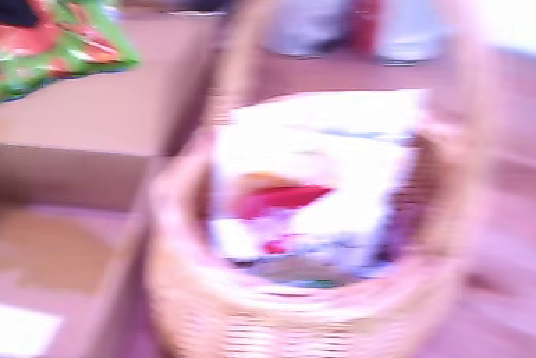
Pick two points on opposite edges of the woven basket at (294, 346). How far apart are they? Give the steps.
Physical size ≈ 18.6 cm
Edges: (206, 112), (472, 236)
Size in pixels = sqrt((472 - 206)^2 + (236 - 112)^2) = 293 px
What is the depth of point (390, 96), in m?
0.42
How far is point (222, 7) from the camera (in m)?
0.71
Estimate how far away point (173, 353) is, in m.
0.42
